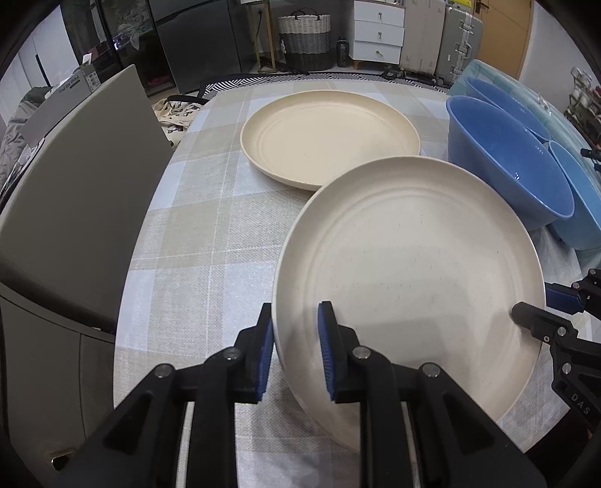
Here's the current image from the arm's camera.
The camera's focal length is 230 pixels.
- in the picture how much farther away pixel (177,181) is than pixel (195,372)
(in m)
- roughly 0.169 m
- how far pixel (178,167) from pixel (161,140)
(in m)
- roughly 0.281 m
- What's the camera's distance to pixel (195,295)? (in m)
- roughly 0.169 m
- Looking at this photo, would you say pixel (161,140) is nearer to the camera than pixel (178,167)? (Y/N)
- N
